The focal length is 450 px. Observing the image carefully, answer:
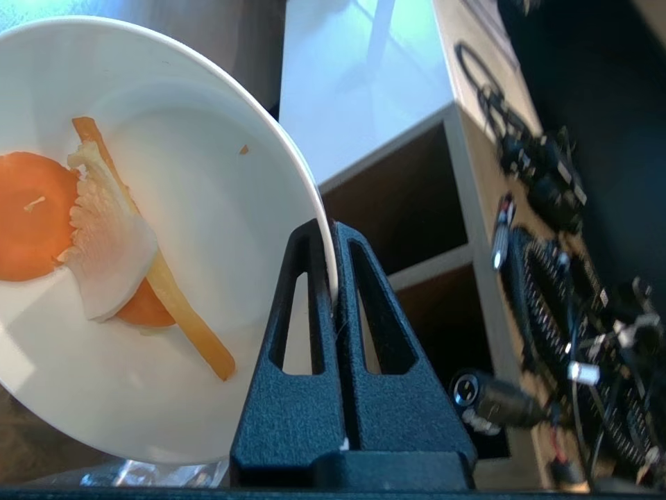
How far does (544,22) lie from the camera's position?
1.035 meters

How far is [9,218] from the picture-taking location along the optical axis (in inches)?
5.09

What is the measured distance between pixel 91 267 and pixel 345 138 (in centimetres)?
56.4

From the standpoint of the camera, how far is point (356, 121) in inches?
26.57

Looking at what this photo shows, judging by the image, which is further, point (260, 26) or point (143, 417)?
point (260, 26)

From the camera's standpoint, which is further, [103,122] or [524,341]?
[524,341]

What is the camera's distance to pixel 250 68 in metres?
1.117

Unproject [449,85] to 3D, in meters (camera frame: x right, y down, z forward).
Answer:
(0.139, -0.200, 0.556)

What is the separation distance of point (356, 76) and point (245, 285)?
654mm

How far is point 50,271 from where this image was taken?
14.6 cm

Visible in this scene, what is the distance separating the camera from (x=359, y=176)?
60.9 cm

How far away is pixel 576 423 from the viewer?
34.6 cm

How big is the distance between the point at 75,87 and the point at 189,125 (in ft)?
0.107

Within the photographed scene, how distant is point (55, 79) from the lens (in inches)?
4.41

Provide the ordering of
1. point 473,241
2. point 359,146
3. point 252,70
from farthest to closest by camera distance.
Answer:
point 252,70 → point 359,146 → point 473,241

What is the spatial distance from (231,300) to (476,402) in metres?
0.198

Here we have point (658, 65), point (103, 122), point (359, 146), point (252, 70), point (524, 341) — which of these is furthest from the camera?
point (252, 70)

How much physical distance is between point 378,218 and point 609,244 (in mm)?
405

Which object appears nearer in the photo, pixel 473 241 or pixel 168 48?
pixel 168 48

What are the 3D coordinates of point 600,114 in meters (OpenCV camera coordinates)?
(0.493, -0.251, 0.872)

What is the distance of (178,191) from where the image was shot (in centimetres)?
14.4

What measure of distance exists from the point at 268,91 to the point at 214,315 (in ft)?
3.566

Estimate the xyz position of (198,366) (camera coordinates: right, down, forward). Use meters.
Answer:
(-0.049, 0.042, 0.158)
